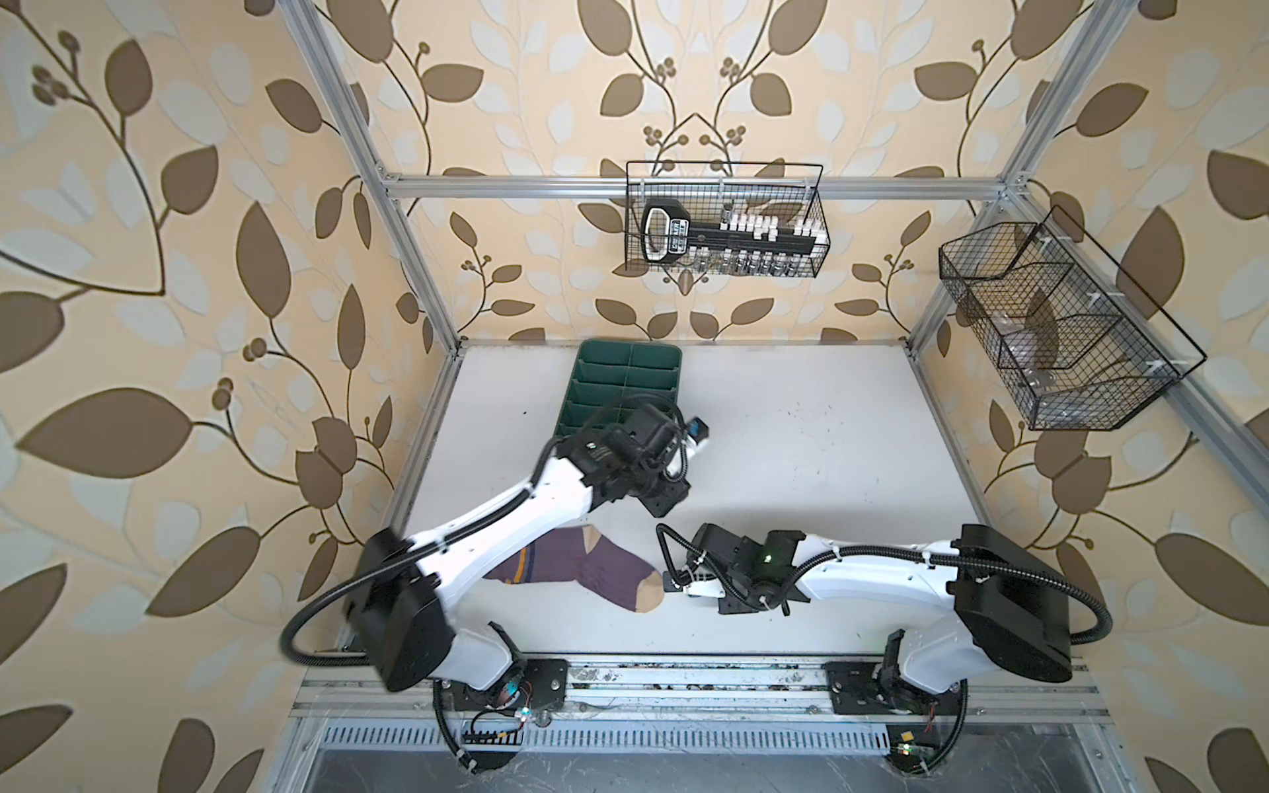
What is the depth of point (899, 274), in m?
1.10
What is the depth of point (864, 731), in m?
0.72
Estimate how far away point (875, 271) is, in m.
1.10
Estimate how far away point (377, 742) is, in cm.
71.0
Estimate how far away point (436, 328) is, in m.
1.20
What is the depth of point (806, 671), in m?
0.77
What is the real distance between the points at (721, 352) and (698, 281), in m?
0.20
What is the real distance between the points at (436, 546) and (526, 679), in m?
0.44
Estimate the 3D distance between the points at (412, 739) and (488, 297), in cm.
85.9
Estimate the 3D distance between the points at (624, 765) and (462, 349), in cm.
96.0
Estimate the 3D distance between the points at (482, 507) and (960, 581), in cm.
46.5
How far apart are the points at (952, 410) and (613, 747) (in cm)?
99.0
